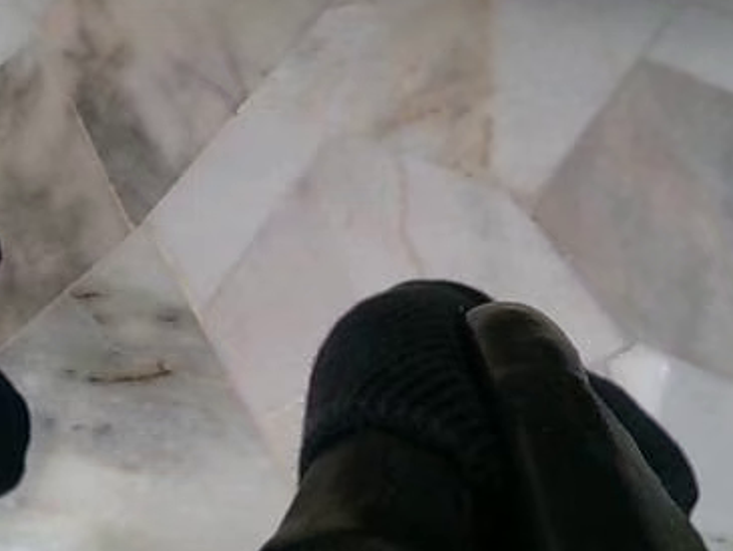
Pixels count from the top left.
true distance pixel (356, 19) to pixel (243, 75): 0.14m
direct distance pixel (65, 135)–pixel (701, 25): 0.70m
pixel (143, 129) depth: 0.90m
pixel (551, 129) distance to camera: 0.82m
